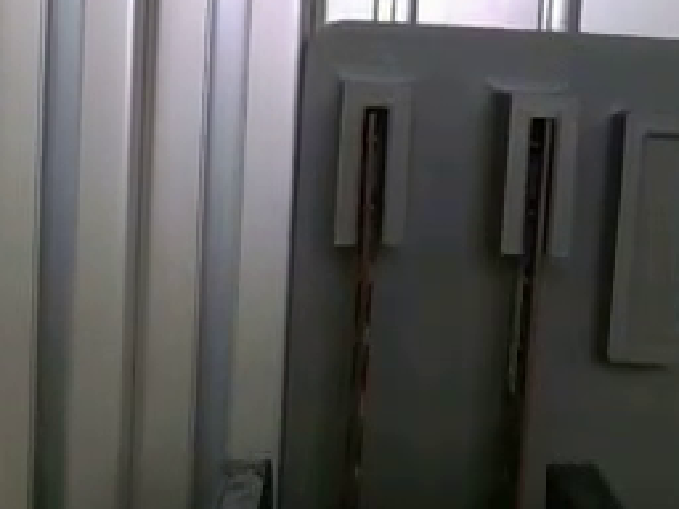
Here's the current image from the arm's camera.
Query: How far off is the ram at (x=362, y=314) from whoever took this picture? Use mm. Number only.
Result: 249
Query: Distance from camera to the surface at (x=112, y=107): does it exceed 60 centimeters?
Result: Nope.
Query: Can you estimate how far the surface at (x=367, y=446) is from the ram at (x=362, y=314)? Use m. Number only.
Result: 0.033
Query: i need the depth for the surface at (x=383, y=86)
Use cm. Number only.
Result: 23.3
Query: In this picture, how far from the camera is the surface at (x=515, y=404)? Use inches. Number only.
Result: 9.9
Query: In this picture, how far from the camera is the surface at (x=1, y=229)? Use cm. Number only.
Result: 25.5
